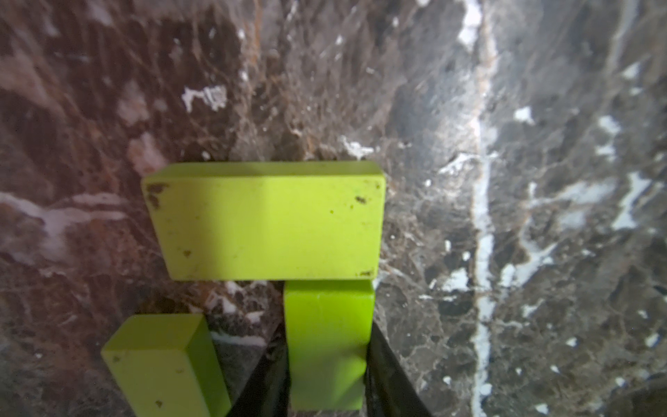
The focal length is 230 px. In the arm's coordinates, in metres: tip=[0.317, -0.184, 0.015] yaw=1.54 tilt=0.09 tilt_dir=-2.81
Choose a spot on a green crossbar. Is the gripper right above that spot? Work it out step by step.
Green crossbar: pixel (267, 221)
Going straight down, the gripper lands at: (327, 334)
Offset right in the picture ≈ -0.016 m
Offset up in the picture ≈ 0.056 m
Picture right, in the arm's axes = (cos(yaw), sin(yaw)) = (cos(1.54), sin(1.54)) = (0.031, 1.000)
Picture up, in the arm's axes = (-sin(yaw), cos(yaw)) = (-1.000, 0.031)
Move = offset right * picture right + offset up * picture up = -0.016 * (0.031, 1.000) + 0.056 * (-1.000, 0.031) = (-0.056, -0.014) m
Goal = tip + move = (0.317, -0.184) + (-0.056, -0.014) = (0.261, -0.198) m
Distance to move = sqrt((-0.056)^2 + (-0.014)^2) = 0.058 m
Lined up (within 0.02 m)? 0.058 >= 0.02, so no
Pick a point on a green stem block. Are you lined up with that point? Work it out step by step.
Green stem block: pixel (329, 343)
Going straight down, the gripper lands at: (327, 334)
Offset right in the picture ≈ 0.001 m
Offset up in the picture ≈ 0.012 m (measured parallel to the ground, though from here the point appears below the landing spot)
Picture right, in the arm's axes = (cos(yaw), sin(yaw)) = (cos(1.54), sin(1.54)) = (0.031, 1.000)
Picture up, in the arm's axes = (-sin(yaw), cos(yaw)) = (-1.000, 0.031)
Move = offset right * picture right + offset up * picture up = 0.001 * (0.031, 1.000) + 0.012 * (-1.000, 0.031) = (-0.012, 0.001) m
Goal = tip + move = (0.317, -0.184) + (-0.012, 0.001) = (0.305, -0.183) m
Distance to move = sqrt((-0.012)^2 + 0.001^2) = 0.012 m
Lined up (within 0.02 m)? 0.012 < 0.02, so yes
